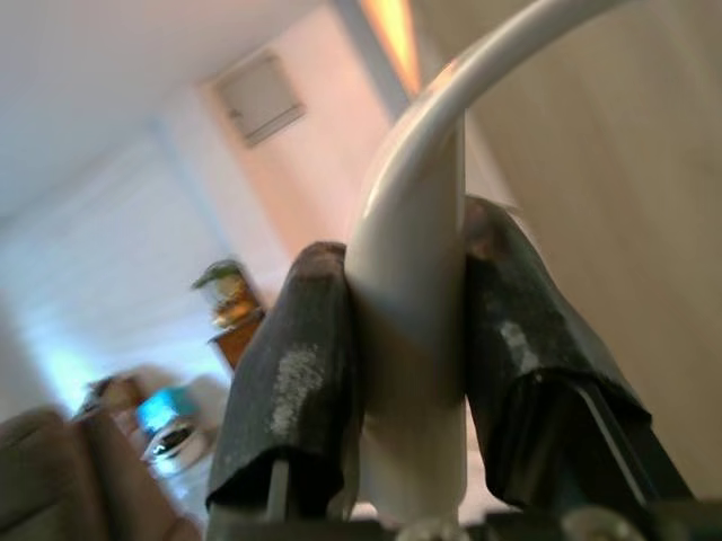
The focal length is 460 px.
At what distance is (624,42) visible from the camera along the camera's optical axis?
2.419 feet

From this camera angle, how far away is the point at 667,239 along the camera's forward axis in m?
0.786

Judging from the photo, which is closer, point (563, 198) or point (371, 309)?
point (371, 309)

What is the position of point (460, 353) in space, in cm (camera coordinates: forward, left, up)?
(7.5, -1.7, -1.5)

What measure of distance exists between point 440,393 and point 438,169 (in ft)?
0.126

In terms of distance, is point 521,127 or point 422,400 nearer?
point 422,400

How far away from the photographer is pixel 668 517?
76 millimetres

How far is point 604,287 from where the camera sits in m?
0.820

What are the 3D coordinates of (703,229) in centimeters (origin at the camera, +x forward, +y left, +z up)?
(77.4, -59.1, 6.0)

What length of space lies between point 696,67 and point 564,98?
20.8 centimetres

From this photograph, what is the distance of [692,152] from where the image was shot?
2.483ft

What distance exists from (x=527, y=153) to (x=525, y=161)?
1.4cm

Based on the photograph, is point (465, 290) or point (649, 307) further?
point (649, 307)

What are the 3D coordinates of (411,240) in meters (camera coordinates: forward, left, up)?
(0.067, -0.008, 0.004)

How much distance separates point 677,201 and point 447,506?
34.51 inches

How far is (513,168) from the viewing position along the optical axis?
0.794 meters

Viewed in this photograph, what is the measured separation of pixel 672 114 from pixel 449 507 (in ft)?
2.894

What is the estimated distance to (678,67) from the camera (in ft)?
2.418

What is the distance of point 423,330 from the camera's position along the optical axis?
2.87 inches

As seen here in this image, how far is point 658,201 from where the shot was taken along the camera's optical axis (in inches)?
30.53
